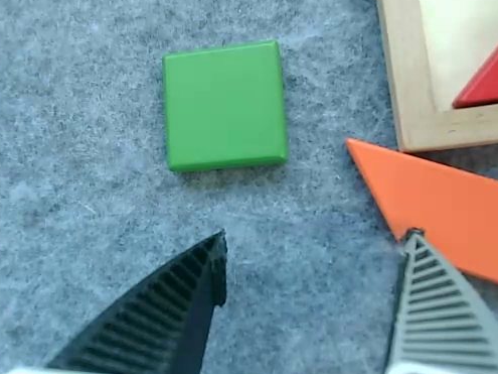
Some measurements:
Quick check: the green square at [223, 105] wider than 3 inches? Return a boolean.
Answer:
False
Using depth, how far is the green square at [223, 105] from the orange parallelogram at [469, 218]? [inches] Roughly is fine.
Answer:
About 3 inches.
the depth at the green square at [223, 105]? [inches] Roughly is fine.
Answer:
About 5 inches.
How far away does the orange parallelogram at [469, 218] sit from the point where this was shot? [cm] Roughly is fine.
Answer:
About 12 centimeters.
